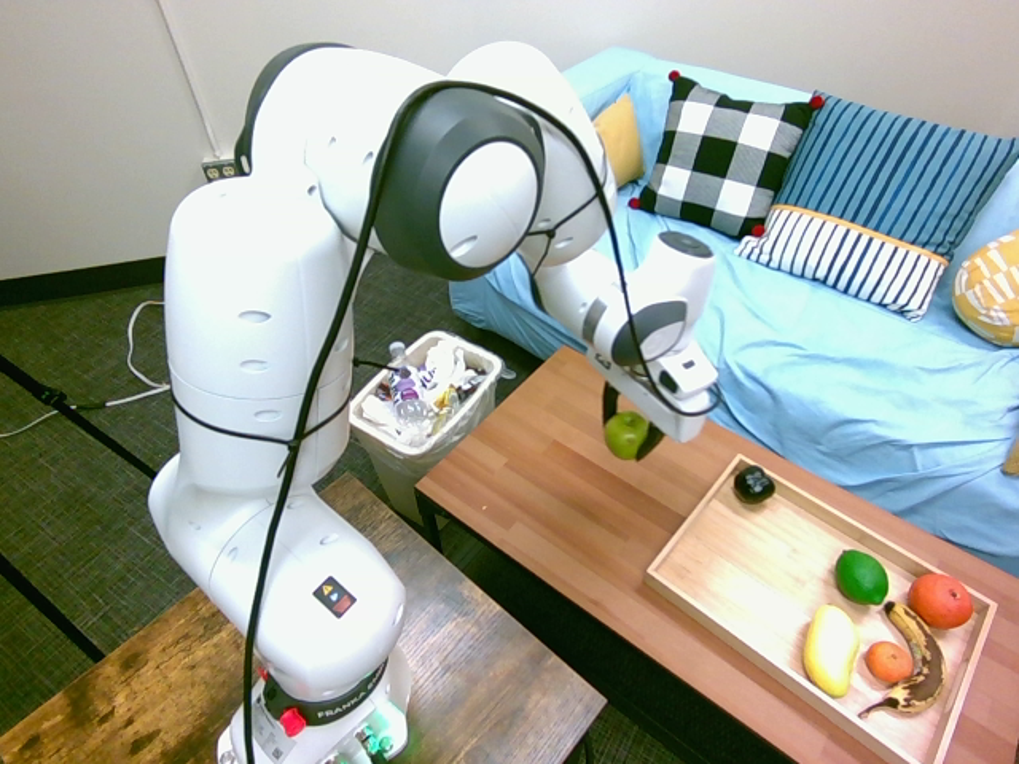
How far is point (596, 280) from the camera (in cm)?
70.2
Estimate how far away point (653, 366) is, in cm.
78.6
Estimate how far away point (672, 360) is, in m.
0.78
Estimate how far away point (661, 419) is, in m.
0.84
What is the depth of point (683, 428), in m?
0.80
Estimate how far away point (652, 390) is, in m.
0.83
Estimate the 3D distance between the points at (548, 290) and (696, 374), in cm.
21.2
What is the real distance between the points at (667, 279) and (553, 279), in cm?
12.8
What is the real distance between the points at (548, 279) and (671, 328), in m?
0.15
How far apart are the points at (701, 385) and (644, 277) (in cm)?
16.7
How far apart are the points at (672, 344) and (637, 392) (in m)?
0.16
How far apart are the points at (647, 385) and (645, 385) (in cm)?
0.3
